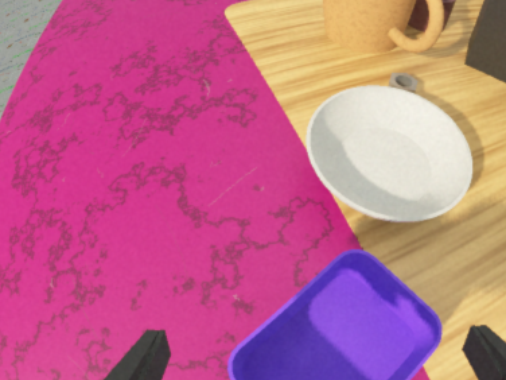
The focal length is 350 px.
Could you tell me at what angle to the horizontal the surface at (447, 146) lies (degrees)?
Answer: 48°
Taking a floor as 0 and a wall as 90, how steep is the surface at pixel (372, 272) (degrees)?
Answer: 90°
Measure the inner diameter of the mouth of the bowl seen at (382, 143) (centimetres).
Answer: 8.8 cm
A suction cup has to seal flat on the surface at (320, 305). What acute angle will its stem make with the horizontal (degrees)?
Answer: 89°
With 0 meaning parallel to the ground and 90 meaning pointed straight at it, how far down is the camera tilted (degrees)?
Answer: 57°
